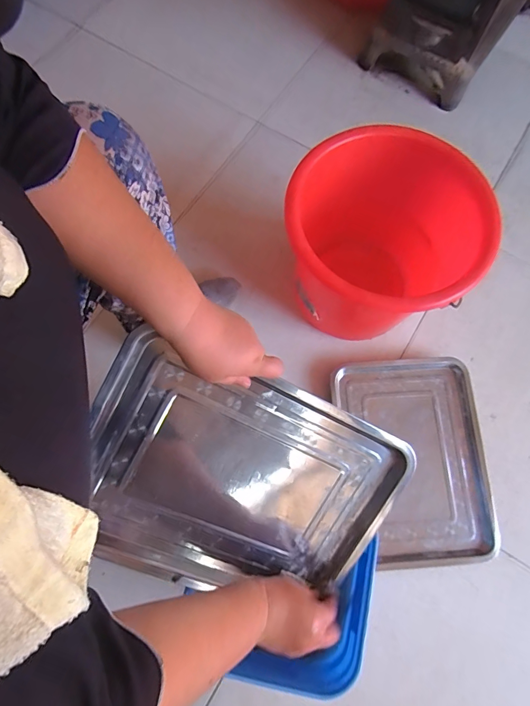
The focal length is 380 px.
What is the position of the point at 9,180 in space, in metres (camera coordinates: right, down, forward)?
(-0.172, -0.116, 0.256)

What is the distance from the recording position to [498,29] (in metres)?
0.879

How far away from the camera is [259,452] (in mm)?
477

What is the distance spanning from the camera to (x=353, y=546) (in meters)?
0.522

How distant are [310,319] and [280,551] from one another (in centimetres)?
46.2

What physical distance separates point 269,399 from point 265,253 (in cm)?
50.1

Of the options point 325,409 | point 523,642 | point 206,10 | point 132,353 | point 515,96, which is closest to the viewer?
point 132,353

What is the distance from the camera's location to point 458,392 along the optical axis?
2.574 feet

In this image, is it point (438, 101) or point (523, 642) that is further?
point (438, 101)

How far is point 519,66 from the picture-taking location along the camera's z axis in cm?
103.4

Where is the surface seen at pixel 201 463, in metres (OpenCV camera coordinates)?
(-0.077, 0.136, 0.466)

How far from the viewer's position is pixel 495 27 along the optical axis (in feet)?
2.864

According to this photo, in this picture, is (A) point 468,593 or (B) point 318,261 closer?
(B) point 318,261

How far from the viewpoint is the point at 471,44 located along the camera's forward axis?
892 mm

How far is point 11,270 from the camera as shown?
0.692ft

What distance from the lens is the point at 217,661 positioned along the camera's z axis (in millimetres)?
344

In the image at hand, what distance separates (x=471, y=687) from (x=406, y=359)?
0.589 metres

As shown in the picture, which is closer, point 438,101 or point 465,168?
point 465,168

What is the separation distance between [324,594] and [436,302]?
42.8 centimetres

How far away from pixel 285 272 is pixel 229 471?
1.698 ft

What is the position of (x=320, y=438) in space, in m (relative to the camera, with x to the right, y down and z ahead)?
(0.070, 0.108, 0.482)

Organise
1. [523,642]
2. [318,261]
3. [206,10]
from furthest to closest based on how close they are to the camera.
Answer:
[206,10]
[523,642]
[318,261]

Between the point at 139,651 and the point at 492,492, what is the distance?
0.707 m
